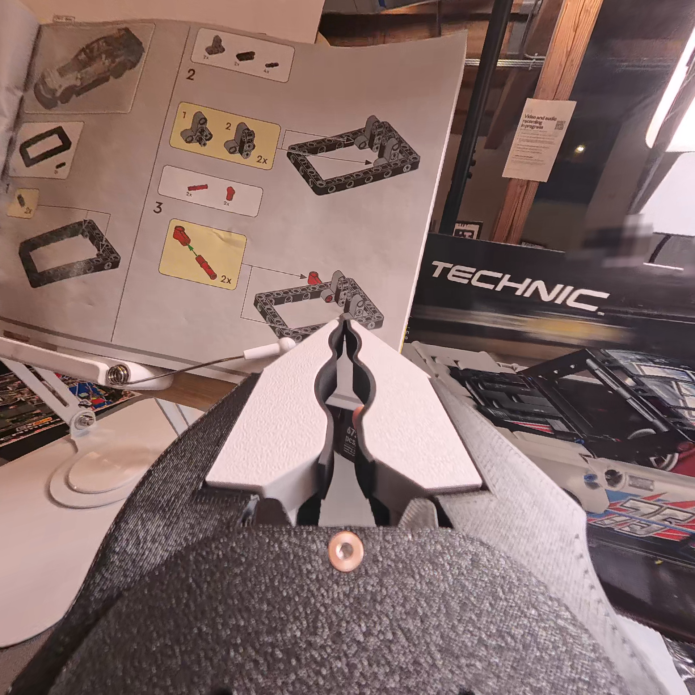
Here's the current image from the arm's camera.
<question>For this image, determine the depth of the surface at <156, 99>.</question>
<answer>16 centimetres</answer>
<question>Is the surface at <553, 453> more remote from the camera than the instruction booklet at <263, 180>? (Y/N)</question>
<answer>Y</answer>
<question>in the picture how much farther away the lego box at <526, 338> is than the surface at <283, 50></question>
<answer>6 centimetres</answer>
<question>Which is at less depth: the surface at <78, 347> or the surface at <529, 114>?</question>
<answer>the surface at <78, 347></answer>
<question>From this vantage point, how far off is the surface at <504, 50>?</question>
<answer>313 centimetres</answer>
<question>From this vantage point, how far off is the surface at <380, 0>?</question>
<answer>231 centimetres</answer>
